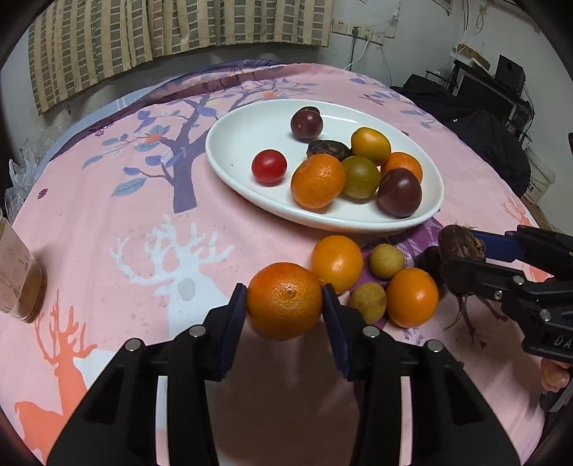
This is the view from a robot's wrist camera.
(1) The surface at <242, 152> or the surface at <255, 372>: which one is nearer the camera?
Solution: the surface at <255, 372>
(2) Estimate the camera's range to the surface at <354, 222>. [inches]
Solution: 5.1 inches
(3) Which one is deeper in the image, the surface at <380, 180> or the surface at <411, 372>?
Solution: the surface at <380, 180>
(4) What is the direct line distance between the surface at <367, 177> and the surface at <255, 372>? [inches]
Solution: 6.4 inches
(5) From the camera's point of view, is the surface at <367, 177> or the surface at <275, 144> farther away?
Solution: the surface at <275, 144>
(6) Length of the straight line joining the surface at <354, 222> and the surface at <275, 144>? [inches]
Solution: 6.1 inches
